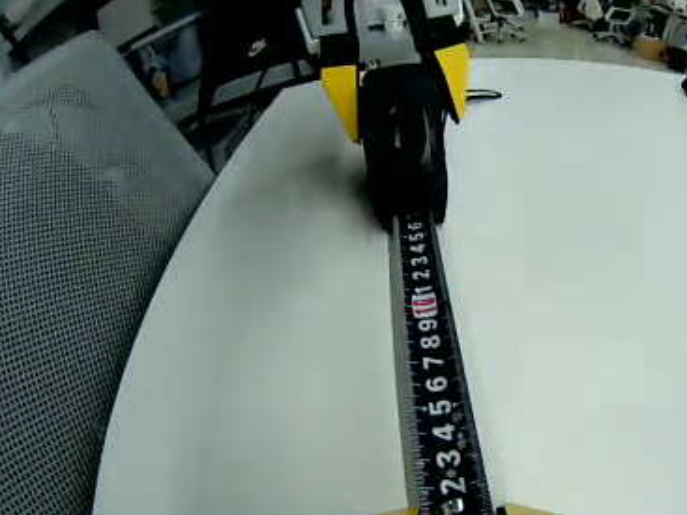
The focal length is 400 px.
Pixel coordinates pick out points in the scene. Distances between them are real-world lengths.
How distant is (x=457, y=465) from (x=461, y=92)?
0.199 m

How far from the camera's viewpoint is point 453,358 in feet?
0.473

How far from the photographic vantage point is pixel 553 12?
12.620 ft

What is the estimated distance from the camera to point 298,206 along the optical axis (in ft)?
0.916

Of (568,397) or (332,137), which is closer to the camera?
(568,397)

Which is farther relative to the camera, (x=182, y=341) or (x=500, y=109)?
(x=500, y=109)

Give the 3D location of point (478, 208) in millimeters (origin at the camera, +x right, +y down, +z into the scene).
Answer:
(81, -31, 233)

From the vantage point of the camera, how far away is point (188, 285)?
0.803 feet

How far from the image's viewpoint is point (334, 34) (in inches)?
8.31

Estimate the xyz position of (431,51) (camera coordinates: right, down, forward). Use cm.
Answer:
(4.3, -12.3, 21.0)

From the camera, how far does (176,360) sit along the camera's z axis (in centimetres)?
19.9

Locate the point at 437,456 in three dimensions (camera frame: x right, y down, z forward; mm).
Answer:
(29, 66, 118)

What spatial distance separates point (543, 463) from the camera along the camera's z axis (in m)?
0.114

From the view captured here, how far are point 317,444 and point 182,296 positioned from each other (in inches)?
5.52

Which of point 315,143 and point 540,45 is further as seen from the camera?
point 540,45

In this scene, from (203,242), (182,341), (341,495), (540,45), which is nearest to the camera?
(341,495)

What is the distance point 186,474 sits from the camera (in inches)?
5.81

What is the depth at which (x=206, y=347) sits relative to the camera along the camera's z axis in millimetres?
200

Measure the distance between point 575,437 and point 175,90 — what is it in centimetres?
153.2

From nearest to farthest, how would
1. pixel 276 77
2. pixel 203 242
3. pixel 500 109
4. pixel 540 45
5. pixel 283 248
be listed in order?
1. pixel 283 248
2. pixel 203 242
3. pixel 500 109
4. pixel 276 77
5. pixel 540 45

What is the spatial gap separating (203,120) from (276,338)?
3.641ft

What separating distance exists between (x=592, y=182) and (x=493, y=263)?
11.5 centimetres

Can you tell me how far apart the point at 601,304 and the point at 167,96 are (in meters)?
1.495
